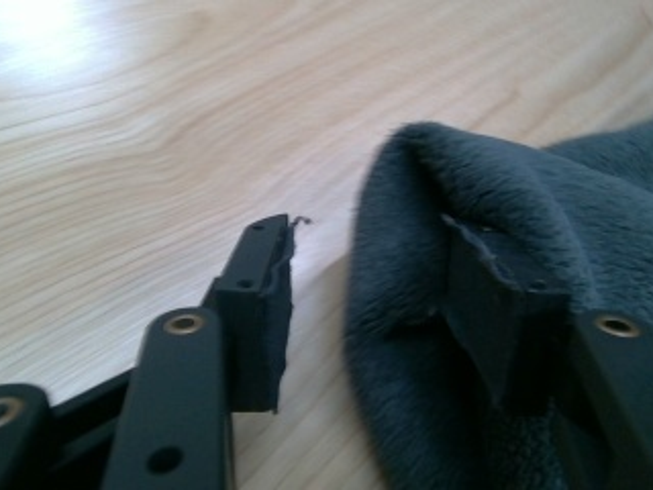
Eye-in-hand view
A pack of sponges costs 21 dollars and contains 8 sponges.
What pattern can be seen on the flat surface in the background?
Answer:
Wood grain
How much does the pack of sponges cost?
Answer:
21 dollars
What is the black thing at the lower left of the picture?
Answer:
A gripper finger
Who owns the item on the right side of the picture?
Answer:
Can't tell from the photo
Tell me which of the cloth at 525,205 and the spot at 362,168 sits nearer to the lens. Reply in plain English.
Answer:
Should be the cloth at 525,205.
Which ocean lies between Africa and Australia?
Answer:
The Indian Ocean lies between Africa and Australia.
